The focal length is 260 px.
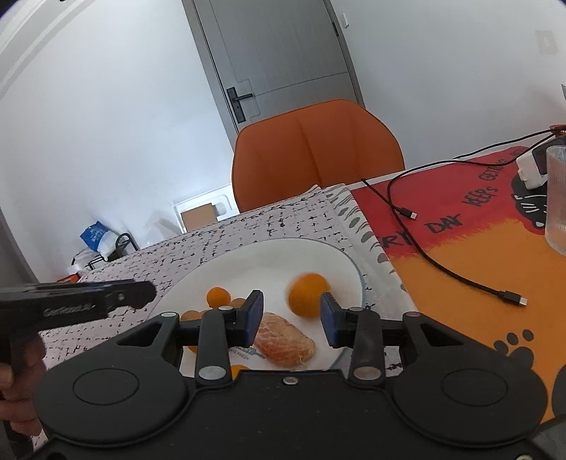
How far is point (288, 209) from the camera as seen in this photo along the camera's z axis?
1.479ft

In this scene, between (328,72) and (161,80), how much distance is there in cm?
107.2

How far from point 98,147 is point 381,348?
211.3cm

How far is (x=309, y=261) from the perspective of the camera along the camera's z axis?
0.255 m

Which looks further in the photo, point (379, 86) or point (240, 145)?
point (379, 86)

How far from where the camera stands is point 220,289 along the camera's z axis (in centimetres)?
25.9

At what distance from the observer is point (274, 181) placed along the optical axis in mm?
696

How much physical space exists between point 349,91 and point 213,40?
92.5 cm

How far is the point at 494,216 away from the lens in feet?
0.869

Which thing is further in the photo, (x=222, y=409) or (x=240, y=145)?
(x=240, y=145)

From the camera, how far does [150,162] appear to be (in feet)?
5.197

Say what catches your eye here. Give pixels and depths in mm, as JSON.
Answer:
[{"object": "plate", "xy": [269, 255], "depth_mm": 283}, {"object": "blurred orange", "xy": [307, 294], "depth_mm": 209}]

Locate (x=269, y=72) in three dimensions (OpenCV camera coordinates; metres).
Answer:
(-0.133, -0.980, 1.394)

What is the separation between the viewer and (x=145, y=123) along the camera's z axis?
146.2cm

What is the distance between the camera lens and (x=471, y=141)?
67.3cm

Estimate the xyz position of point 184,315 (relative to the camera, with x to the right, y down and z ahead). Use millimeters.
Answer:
(-100, 76, 226)

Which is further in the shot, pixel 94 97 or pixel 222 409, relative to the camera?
pixel 94 97

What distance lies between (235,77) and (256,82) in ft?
0.453
